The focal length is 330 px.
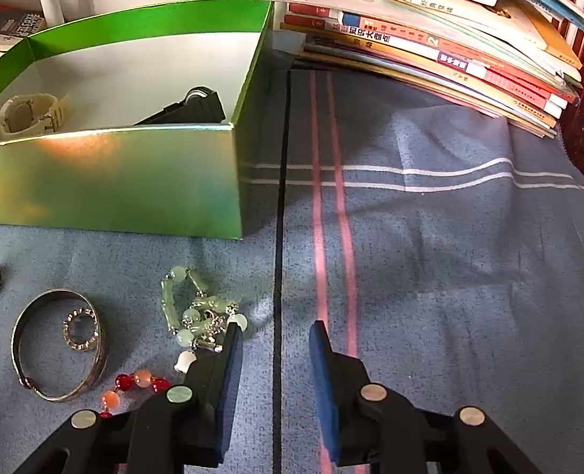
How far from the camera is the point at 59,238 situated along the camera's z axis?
0.536 ft

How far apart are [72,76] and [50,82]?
1.20 inches

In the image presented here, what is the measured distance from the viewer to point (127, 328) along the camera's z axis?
0.14 metres

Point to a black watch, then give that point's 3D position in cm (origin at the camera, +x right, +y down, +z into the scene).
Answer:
(189, 107), at (-6.2, -8.1, 18.6)

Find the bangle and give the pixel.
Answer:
(37,372)

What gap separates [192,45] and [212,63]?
27mm

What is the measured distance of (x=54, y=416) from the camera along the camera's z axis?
0.349 ft

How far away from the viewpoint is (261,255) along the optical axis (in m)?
0.17

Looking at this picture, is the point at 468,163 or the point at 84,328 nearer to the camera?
the point at 84,328

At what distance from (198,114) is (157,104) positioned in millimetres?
83

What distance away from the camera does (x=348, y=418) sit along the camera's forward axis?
0.231ft

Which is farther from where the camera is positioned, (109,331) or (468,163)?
(468,163)

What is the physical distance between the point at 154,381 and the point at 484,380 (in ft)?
0.51

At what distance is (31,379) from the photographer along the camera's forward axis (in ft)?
0.37

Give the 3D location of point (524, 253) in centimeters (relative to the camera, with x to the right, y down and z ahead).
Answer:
(15.4, 0.9, 17.8)

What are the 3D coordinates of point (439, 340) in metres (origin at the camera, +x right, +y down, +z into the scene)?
(0.073, 0.050, 0.144)

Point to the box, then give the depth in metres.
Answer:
[96,180], 0.131 metres

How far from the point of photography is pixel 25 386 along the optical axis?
0.360 ft

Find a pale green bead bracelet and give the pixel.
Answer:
[191, 307]

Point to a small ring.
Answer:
(80, 325)

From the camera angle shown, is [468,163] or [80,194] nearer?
[80,194]

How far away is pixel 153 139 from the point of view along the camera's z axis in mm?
113

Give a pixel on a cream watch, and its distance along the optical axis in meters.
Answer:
(32, 113), 0.215 meters
